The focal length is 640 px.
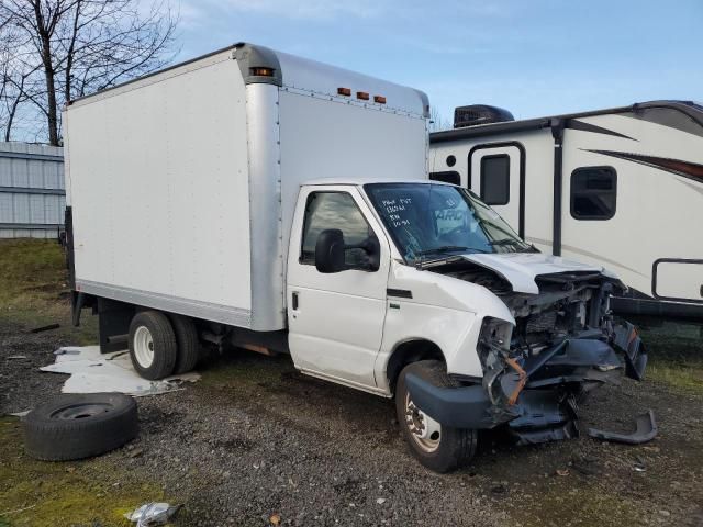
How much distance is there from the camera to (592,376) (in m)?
4.74

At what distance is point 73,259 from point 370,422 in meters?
5.03

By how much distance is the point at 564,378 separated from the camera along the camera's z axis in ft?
15.4

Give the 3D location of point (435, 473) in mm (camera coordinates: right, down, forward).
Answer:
(604, 1512, 4590)

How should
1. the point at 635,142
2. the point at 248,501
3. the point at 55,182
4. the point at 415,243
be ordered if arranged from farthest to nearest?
the point at 55,182 → the point at 635,142 → the point at 415,243 → the point at 248,501

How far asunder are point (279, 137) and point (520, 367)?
285cm

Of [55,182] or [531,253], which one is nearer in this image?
[531,253]

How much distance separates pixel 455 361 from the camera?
421cm

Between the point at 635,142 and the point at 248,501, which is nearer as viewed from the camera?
the point at 248,501

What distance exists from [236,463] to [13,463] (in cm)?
169

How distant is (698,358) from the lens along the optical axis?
8.25 metres

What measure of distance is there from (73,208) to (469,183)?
17.8 feet

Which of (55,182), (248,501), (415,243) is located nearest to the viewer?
(248,501)

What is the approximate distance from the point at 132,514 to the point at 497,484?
2.42 metres

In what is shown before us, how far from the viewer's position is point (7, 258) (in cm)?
1467

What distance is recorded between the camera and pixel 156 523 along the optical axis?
3.83 m

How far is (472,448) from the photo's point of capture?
4.52 meters

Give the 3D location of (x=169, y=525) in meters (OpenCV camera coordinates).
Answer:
(-1.09, 1.57, 3.84)

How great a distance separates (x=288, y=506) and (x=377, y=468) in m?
0.84

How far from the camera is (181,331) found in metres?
7.03

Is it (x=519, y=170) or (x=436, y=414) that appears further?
(x=519, y=170)

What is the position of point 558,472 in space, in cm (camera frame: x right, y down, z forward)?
(151, 153, 467)

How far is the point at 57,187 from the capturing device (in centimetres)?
1544
